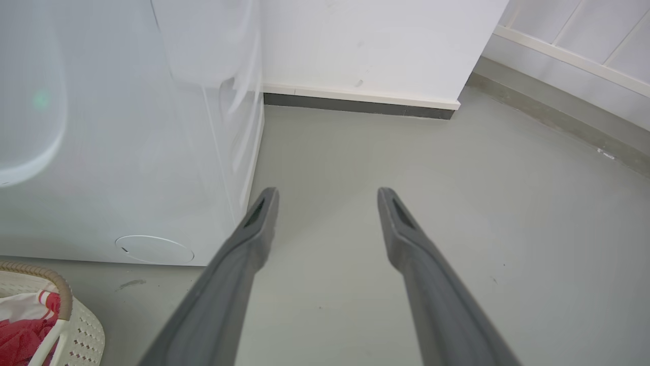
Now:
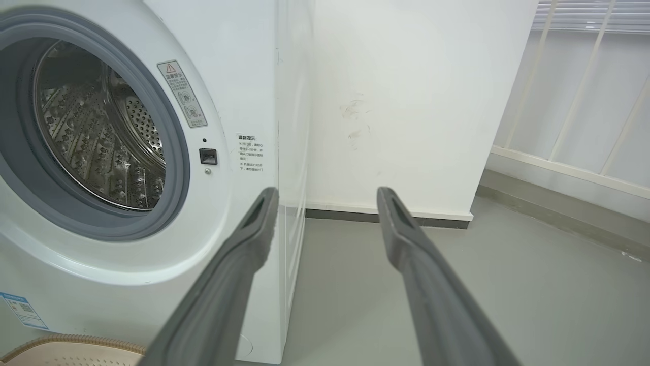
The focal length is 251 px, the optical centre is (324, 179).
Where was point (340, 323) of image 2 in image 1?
[306, 220]
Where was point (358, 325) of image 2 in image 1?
[325, 221]
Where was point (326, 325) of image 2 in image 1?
[289, 223]
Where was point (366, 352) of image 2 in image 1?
[333, 248]
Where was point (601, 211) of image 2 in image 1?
[588, 106]
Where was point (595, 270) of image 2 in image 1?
[572, 166]
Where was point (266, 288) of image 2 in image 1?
[189, 187]
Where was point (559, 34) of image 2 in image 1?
out of view
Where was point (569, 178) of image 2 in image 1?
[565, 68]
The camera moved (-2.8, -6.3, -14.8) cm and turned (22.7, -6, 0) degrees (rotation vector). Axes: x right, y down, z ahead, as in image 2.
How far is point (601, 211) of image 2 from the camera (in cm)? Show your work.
Same point in image 1: (588, 106)
Lens distortion: too large to triangulate
Estimated depth ≈ 112.8 cm
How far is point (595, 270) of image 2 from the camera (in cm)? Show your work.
Same point in image 1: (572, 166)
Lens distortion: too large to triangulate
Estimated depth ≈ 84.7 cm
